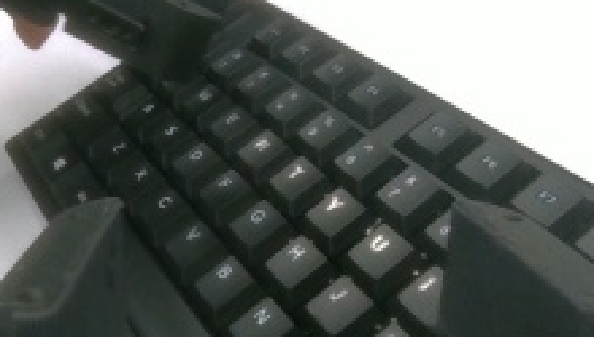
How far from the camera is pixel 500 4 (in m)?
0.26

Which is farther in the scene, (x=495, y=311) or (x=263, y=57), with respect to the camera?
(x=263, y=57)

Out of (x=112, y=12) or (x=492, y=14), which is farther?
(x=492, y=14)

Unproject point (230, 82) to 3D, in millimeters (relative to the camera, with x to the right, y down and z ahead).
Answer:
(-26, -33, 227)

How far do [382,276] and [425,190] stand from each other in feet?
0.10

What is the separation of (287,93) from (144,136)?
2.21 inches

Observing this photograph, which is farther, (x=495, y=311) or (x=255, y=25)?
(x=255, y=25)

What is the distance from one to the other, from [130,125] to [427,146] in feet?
0.37

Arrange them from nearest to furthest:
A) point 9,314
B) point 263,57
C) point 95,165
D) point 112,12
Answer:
1. point 9,314
2. point 112,12
3. point 95,165
4. point 263,57

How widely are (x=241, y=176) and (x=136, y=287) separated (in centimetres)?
5.1

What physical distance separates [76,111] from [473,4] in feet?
0.56

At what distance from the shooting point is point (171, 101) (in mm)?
227

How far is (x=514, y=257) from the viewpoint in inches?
3.15

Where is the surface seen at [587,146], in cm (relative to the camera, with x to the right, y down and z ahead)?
(9.2, -0.7, 20.0)

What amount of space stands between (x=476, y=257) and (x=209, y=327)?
0.312 feet

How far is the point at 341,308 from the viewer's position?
0.501 feet

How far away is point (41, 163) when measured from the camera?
0.727 ft

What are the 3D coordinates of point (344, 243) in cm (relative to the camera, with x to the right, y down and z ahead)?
(1.3, 2.2, 16.9)

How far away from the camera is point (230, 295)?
163 mm

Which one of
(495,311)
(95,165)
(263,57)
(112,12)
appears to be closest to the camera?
(495,311)

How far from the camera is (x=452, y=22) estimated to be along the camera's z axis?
25.5 centimetres

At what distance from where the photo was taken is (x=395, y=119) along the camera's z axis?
0.20 metres

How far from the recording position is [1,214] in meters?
0.23
